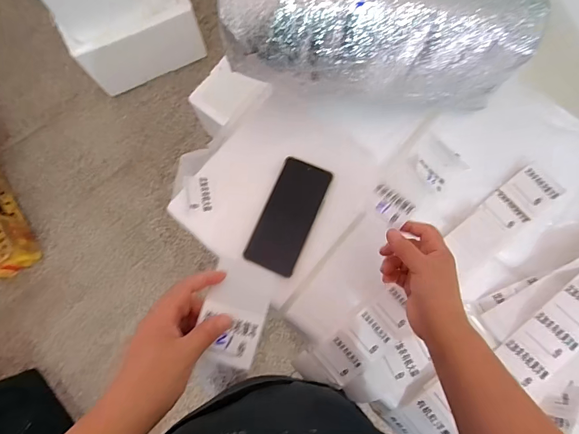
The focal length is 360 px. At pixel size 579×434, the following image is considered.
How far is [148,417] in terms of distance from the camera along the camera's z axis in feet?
0.911

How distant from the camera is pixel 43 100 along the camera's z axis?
52.76 inches

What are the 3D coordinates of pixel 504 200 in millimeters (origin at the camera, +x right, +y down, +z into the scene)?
(308, -23, 514)

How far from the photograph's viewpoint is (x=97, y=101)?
1347 mm

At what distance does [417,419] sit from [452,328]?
0.196m

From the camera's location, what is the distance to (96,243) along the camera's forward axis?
1.242 metres

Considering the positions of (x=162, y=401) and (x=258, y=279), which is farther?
(x=258, y=279)

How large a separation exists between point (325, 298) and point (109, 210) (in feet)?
3.432

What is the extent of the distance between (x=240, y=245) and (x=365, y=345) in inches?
8.55

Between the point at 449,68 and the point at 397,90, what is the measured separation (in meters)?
0.067

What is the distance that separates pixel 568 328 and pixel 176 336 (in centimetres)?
46.4

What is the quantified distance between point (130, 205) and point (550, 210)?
121.4cm

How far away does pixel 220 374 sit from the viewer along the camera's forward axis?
1123mm

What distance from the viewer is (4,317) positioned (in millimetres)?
1212

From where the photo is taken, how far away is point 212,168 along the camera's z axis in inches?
21.27

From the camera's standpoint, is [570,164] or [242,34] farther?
[570,164]

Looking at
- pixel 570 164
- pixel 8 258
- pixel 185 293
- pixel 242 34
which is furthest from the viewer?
pixel 8 258

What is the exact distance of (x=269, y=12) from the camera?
400 millimetres

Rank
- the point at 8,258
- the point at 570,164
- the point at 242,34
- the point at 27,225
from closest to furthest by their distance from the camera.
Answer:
the point at 242,34 < the point at 570,164 < the point at 8,258 < the point at 27,225

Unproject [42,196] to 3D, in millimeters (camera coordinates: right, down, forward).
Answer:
(-880, -72, 1281)

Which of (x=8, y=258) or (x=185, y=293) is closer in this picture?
(x=185, y=293)

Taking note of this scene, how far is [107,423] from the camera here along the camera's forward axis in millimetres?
260

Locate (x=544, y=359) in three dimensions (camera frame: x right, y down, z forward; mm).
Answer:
(313, 175, 440)
